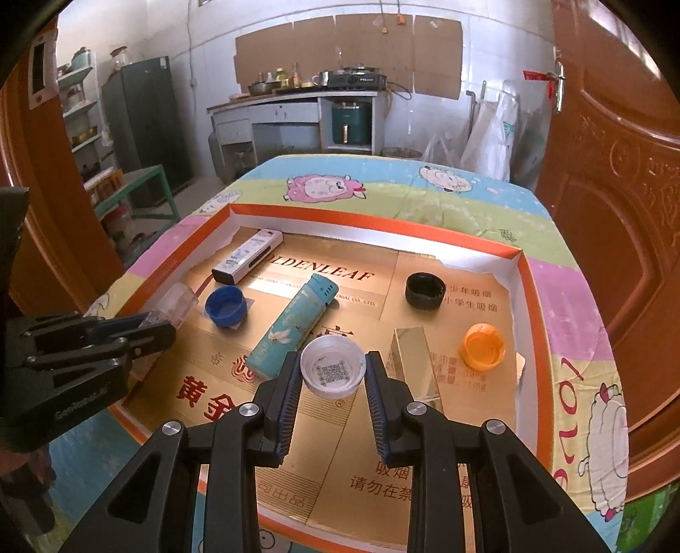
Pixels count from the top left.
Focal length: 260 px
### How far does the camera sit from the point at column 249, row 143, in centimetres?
Approximately 163.2 cm.

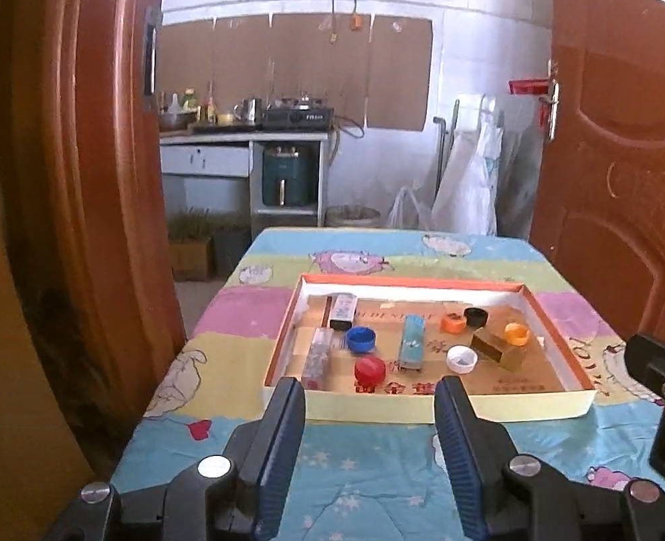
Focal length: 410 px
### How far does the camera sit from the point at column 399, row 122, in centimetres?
Approximately 218.3 cm.

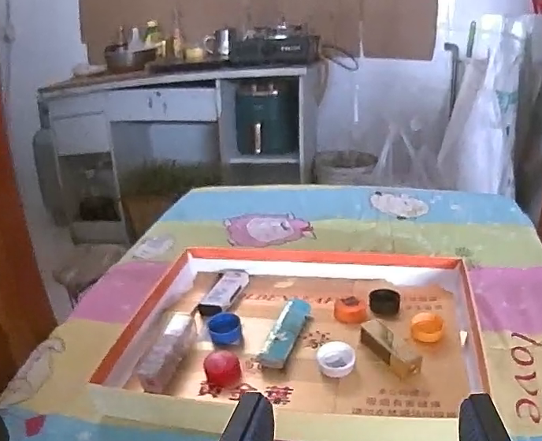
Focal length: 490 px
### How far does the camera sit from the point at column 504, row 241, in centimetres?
Approximately 57.9 cm.

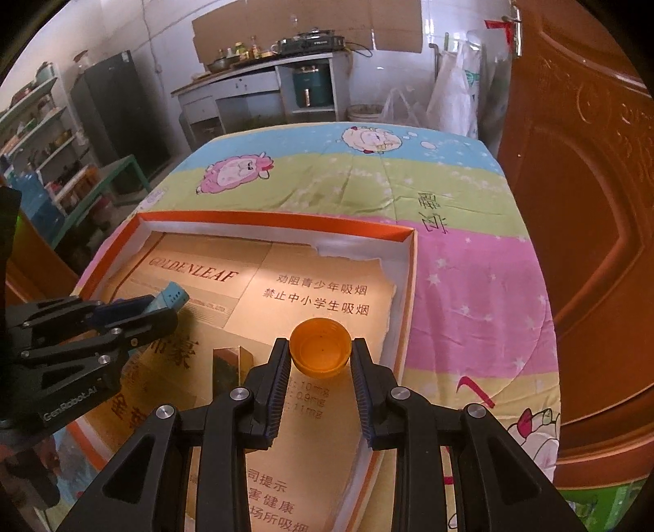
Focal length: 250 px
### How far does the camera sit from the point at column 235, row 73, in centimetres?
Approximately 107.8 cm.

